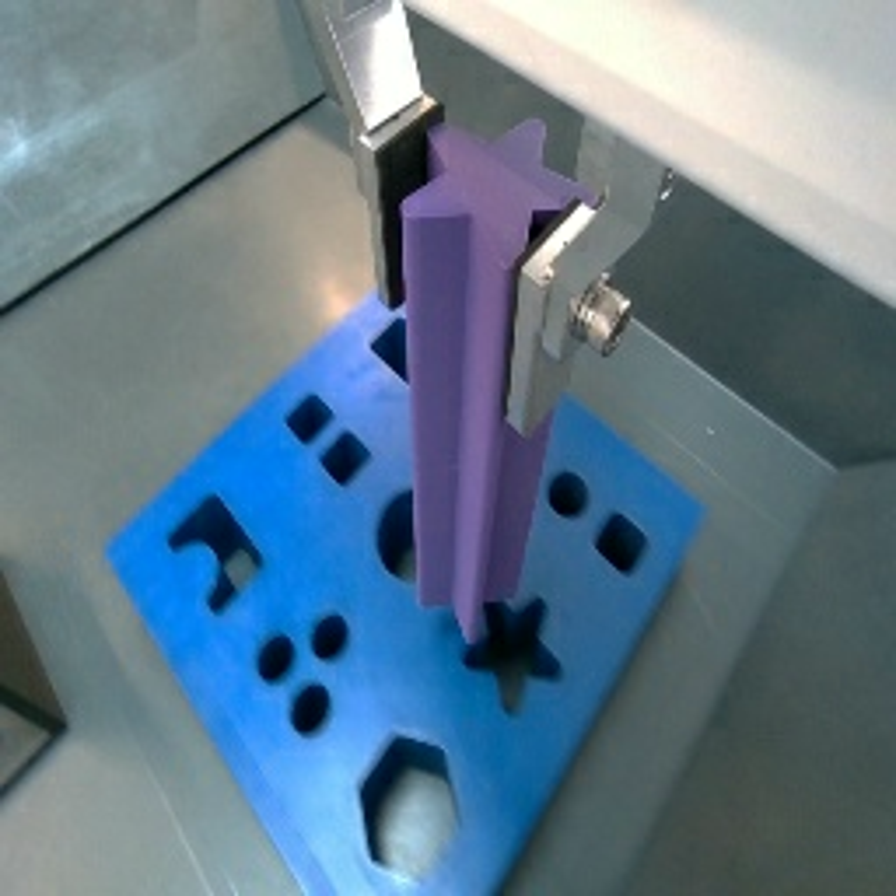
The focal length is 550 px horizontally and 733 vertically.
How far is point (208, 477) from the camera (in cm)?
30.6
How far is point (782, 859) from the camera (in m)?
0.209
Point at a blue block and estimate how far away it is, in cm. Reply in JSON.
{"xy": [264, 575], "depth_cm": 27.7}
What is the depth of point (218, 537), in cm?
32.2
